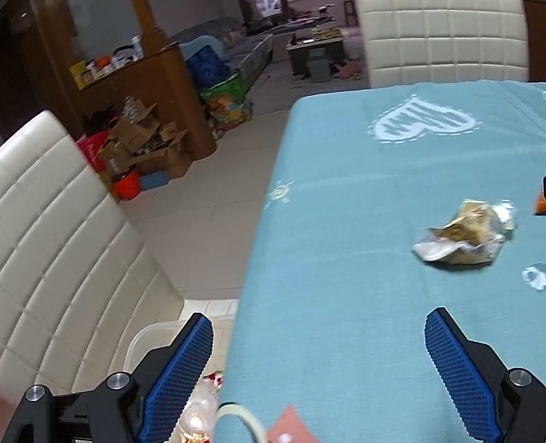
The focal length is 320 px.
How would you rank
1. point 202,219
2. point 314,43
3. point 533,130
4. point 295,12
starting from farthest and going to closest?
point 295,12 → point 314,43 → point 202,219 → point 533,130

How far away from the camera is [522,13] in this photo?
17.34 inches

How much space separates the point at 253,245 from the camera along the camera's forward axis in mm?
334

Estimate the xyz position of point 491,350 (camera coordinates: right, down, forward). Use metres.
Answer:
(0.064, 0.039, 0.074)

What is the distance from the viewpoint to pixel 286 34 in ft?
13.217

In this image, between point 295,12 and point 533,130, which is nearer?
point 533,130

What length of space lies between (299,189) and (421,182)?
137mm

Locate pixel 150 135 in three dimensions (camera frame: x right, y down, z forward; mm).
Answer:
(-852, -585, 2059)

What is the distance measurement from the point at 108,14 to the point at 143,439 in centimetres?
270.9

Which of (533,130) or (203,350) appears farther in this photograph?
(533,130)

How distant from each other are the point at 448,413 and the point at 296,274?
0.553ft

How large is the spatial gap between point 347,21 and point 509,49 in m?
5.462

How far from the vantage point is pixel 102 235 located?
0.503m

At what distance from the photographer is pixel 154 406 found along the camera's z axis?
0.231 ft

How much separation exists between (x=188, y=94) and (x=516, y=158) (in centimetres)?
214.8

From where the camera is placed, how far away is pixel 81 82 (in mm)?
2018

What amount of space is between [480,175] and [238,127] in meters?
2.430

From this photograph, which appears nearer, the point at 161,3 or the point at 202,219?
the point at 202,219

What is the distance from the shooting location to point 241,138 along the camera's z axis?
7.894 ft

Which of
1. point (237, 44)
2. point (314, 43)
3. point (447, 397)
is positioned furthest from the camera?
point (237, 44)

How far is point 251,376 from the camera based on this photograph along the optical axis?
0.218 m

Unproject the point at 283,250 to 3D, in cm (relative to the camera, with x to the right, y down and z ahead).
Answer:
(1.0, 2.7, 30.5)

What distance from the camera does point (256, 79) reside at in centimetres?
353.8
